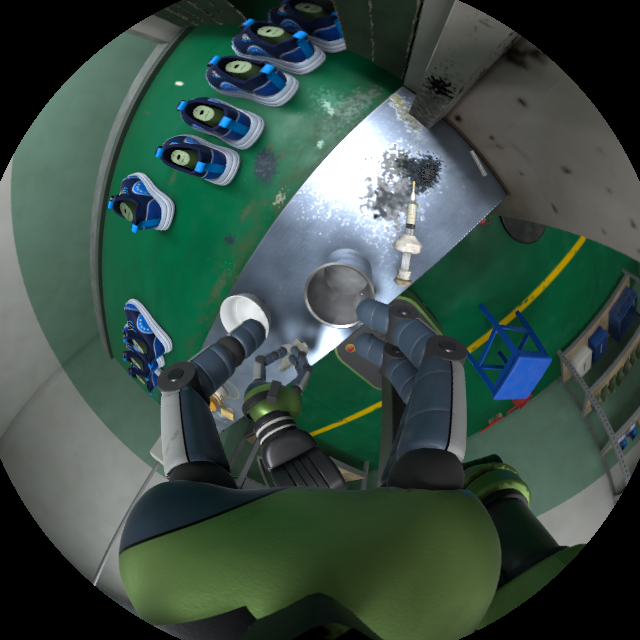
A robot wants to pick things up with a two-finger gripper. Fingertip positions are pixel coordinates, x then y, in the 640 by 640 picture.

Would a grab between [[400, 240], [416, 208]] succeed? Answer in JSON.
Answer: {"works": false, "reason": "too_narrow"}

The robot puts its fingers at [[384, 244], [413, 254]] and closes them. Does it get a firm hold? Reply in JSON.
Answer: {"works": false, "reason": "blocked"}

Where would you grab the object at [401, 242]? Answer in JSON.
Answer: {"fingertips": [[385, 229], [429, 249]]}

